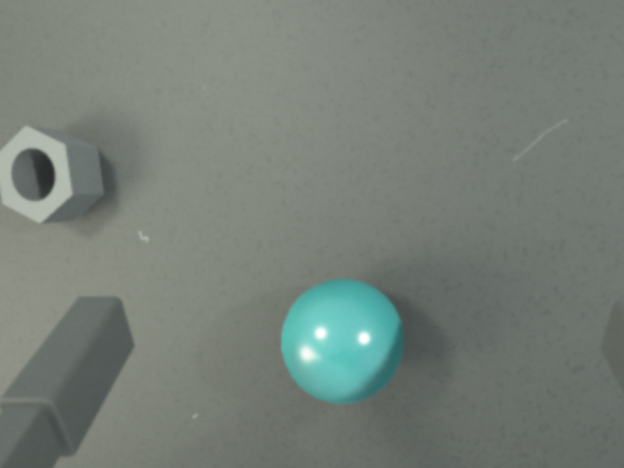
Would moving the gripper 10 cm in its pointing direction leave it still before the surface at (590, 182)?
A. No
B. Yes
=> A. No
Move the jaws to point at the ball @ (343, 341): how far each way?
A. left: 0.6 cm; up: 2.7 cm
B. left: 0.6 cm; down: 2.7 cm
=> B. left: 0.6 cm; down: 2.7 cm
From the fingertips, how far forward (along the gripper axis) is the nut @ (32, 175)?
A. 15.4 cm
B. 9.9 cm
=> B. 9.9 cm
